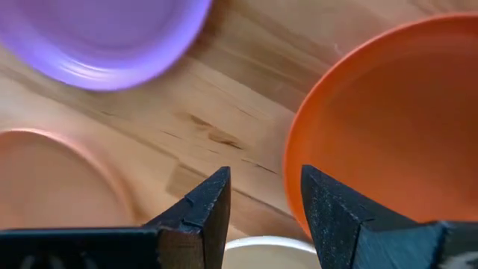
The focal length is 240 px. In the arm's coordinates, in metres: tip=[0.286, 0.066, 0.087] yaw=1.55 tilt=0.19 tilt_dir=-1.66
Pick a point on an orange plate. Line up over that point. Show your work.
Orange plate: pixel (384, 131)
Where the gripper would land: (279, 117)
Offset right in the picture ≈ 0.082 m
Offset up in the picture ≈ -0.007 m
Picture right, in the arm's axes = (cos(yaw), sin(yaw)) = (cos(1.55), sin(1.55)) = (0.021, 1.000)
Picture up, in the arm's axes = (-sin(yaw), cos(yaw)) = (-1.000, 0.021)
Move = offset right * picture right + offset up * picture up = 0.082 * (0.021, 1.000) + (-0.007) * (-1.000, 0.021) = (0.009, 0.082) m
Target = tip + move = (0.286, 0.066) + (0.009, 0.082) = (0.295, 0.148) m
Distance to move = sqrt(0.009^2 + 0.082^2) = 0.082 m
Lined up before moving (within 0.02 m)? 0.082 >= 0.02, so no
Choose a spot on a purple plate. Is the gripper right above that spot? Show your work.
Purple plate: pixel (101, 44)
Where the gripper would land: (279, 117)
Offset right in the picture ≈ -0.149 m
Offset up in the picture ≈ 0.057 m
Picture right, in the arm's axes = (cos(yaw), sin(yaw)) = (cos(1.55), sin(1.55)) = (0.021, 1.000)
Picture up, in the arm's axes = (-sin(yaw), cos(yaw)) = (-1.000, 0.021)
Move = offset right * picture right + offset up * picture up = -0.149 * (0.021, 1.000) + 0.057 * (-1.000, 0.021) = (-0.060, -0.148) m
Target = tip + move = (0.286, 0.066) + (-0.060, -0.148) = (0.226, -0.082) m
Distance to move = sqrt((-0.060)^2 + (-0.148)^2) = 0.160 m
Lined up (within 0.02 m)? 0.160 >= 0.02, so no
